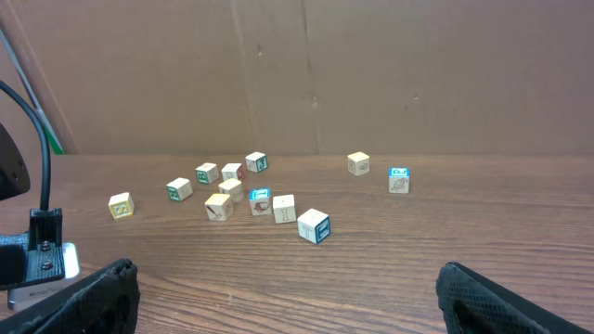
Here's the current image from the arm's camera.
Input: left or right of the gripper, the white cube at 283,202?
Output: left
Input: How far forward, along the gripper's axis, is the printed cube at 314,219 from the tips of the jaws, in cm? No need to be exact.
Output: 25
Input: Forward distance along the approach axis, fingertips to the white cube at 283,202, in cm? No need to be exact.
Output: 30
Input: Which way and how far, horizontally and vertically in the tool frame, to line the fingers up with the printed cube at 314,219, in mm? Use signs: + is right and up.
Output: 24, -154
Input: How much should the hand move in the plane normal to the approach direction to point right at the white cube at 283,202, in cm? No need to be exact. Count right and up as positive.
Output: -2, -16
